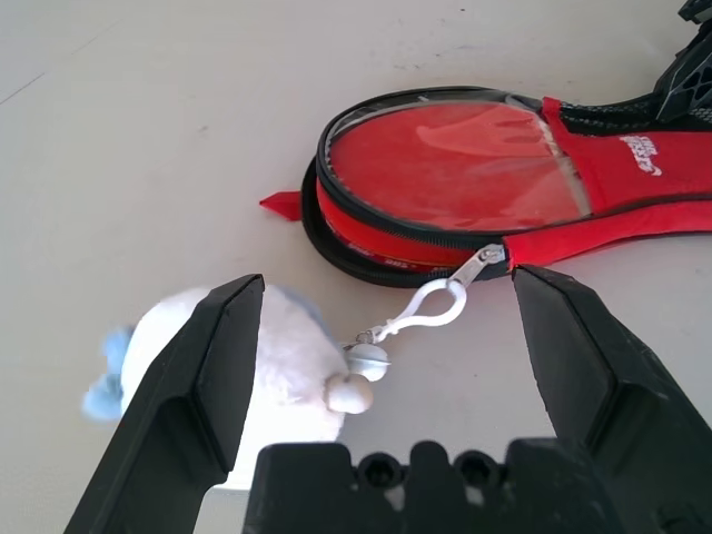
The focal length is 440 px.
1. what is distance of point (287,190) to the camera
approx. 30.6 cm
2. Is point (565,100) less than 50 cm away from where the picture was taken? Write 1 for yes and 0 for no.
1
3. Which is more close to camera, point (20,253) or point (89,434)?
point (89,434)
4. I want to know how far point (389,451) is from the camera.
approx. 19.5 cm
